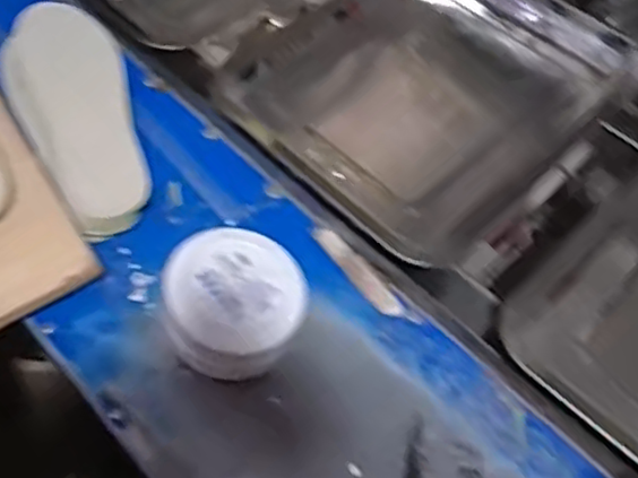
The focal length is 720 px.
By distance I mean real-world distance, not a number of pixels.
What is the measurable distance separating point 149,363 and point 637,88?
1.680 feet

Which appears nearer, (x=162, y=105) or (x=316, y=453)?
(x=316, y=453)

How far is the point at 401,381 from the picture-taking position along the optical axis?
587 mm

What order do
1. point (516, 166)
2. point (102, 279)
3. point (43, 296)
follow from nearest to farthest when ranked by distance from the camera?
point (43, 296) < point (102, 279) < point (516, 166)

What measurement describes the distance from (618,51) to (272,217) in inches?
15.13

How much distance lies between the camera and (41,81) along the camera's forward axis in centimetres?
63.0

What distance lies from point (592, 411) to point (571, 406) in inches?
0.51

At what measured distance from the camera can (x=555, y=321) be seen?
588mm

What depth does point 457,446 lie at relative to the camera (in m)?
0.573

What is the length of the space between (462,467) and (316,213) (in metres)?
0.225

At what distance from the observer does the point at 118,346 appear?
0.553 m

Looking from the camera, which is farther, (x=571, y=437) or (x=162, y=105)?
(x=162, y=105)

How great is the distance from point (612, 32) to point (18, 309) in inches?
24.50

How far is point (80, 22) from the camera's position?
2.111ft

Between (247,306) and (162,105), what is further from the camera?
(162,105)

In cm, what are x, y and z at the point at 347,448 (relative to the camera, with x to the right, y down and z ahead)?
(1.6, 14.7, 55.0)

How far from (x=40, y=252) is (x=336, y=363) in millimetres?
242

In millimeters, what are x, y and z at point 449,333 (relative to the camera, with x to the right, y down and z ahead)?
(99, 73, 620)

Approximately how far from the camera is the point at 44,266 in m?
0.523

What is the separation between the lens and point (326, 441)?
0.549m

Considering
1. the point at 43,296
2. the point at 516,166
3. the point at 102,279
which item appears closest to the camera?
the point at 43,296

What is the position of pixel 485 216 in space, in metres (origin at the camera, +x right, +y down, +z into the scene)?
(0.139, -0.023, 0.669)

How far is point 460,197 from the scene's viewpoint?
0.669m
